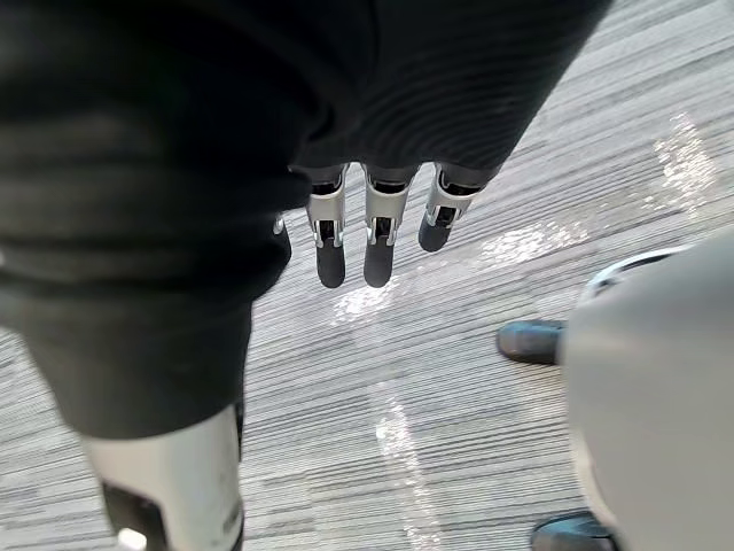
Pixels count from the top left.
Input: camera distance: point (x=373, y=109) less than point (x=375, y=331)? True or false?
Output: true
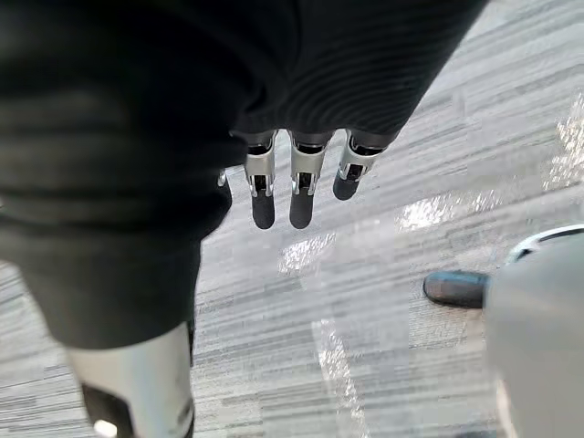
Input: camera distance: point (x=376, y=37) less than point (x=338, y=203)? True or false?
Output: true
